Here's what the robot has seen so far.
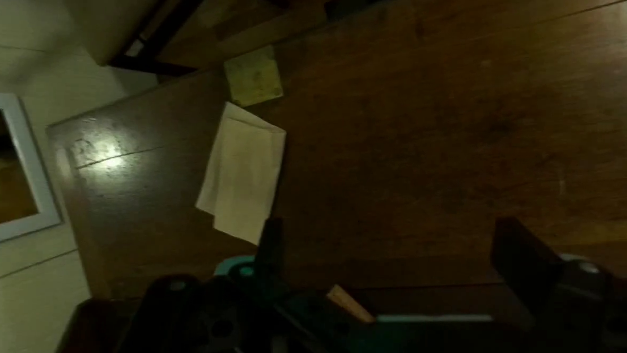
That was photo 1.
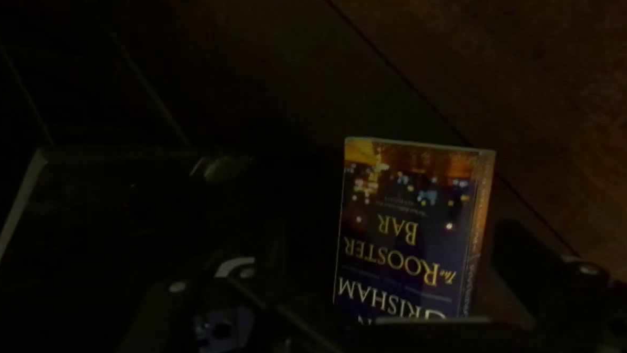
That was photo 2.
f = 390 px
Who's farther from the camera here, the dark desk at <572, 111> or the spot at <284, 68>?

The spot at <284, 68> lies farther out.

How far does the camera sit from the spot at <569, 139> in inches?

About 9.7 in from the camera.

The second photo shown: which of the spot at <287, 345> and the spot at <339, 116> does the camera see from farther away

The spot at <339, 116> is further away.

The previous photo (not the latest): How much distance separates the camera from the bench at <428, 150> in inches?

It's about 17.3 in away.

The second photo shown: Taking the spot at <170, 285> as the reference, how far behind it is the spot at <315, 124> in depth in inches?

Roughly 10.0 in farther from the camera.

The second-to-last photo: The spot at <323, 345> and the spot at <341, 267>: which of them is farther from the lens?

It's the spot at <341, 267>.

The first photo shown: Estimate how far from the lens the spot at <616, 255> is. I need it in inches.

Roughly 15.2 in from the viewpoint.

